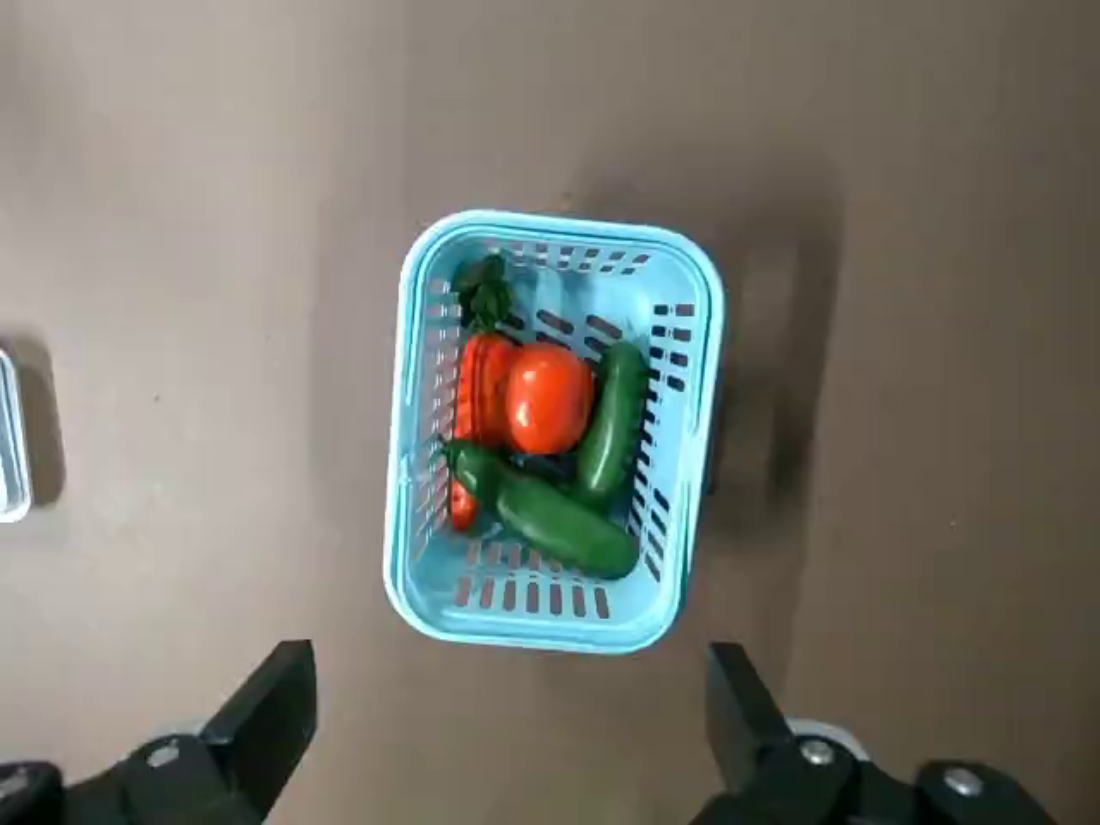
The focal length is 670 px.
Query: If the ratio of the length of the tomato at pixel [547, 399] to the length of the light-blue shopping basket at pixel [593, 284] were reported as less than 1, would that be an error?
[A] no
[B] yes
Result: [A]
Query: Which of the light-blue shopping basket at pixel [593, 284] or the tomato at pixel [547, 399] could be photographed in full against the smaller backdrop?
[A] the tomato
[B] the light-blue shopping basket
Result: [A]
